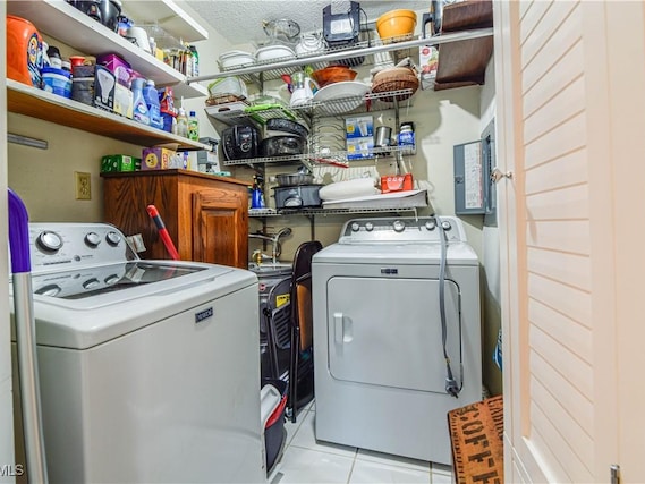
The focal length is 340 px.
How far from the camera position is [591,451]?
0.51 meters

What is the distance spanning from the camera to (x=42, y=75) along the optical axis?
1193mm

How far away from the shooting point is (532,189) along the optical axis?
67 cm

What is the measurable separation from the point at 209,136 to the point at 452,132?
1.81 metres

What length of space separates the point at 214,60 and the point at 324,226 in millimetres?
1561

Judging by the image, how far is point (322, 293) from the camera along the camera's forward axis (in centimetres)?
187

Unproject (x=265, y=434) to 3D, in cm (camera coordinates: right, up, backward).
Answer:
(-26, -88, -153)

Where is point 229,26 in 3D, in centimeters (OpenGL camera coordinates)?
(-73, 167, -260)

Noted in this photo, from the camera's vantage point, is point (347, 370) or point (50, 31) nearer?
point (50, 31)

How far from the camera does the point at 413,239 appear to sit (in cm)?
227

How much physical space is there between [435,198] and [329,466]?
1.86 m

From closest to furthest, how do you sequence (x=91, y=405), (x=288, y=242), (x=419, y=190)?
(x=91, y=405) → (x=419, y=190) → (x=288, y=242)

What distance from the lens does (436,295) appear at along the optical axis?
1690mm

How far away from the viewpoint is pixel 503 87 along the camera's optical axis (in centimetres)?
81

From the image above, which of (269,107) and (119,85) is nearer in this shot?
(119,85)

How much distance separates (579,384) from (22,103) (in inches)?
69.6

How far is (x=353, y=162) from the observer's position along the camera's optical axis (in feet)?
8.94

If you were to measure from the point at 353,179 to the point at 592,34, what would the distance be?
2101mm

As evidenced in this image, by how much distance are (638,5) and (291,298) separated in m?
1.96

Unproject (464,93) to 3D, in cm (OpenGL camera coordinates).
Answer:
(101, 107, -247)

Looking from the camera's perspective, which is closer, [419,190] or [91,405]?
[91,405]

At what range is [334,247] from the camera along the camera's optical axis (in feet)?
7.04

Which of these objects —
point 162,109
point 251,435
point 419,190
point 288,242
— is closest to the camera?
point 251,435
